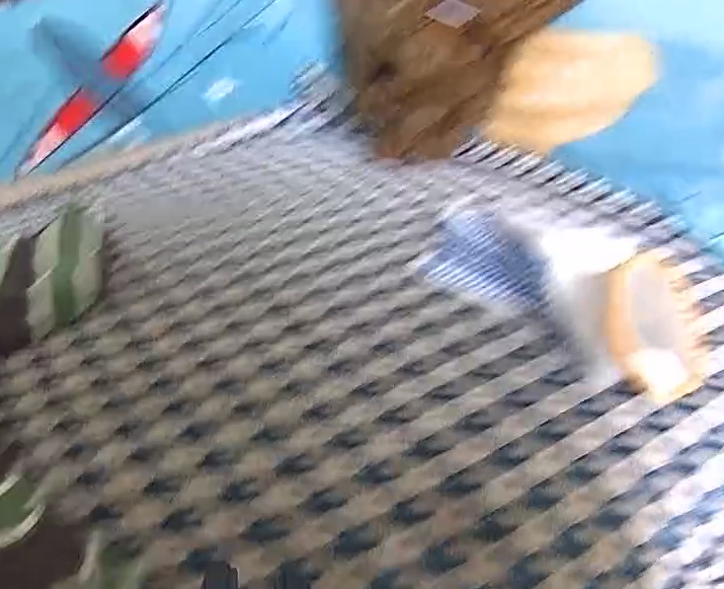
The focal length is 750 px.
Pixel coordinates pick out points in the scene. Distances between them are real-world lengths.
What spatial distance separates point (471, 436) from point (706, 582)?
0.13 m

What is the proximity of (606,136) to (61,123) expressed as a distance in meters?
0.46

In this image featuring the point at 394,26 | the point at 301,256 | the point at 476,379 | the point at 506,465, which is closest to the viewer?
the point at 506,465

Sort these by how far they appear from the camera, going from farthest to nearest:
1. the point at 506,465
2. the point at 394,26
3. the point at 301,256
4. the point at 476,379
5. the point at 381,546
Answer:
the point at 394,26 → the point at 301,256 → the point at 476,379 → the point at 506,465 → the point at 381,546

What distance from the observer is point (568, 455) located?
300 millimetres

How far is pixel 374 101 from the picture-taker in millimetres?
578

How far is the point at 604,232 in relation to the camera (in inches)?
18.89

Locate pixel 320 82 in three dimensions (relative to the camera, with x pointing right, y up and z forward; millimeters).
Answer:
(-37, 214, 740)

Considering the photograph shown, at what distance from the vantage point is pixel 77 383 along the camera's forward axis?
0.35m

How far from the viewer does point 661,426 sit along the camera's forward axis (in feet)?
1.04

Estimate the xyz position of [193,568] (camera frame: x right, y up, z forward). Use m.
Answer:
(-0.058, -0.095, 0.247)

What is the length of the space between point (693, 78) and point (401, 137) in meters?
0.23

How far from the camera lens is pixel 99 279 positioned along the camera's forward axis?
1.411 ft

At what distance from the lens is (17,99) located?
0.61 metres

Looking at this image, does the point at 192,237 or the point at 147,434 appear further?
the point at 192,237

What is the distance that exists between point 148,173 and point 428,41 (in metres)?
0.26

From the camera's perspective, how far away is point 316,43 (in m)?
0.75

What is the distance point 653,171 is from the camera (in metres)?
0.49

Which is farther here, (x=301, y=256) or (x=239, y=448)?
(x=301, y=256)

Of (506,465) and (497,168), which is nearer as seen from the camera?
(506,465)

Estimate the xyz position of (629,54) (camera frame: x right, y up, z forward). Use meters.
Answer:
(0.186, 0.168, 0.480)

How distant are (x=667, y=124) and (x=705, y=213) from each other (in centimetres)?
6.4
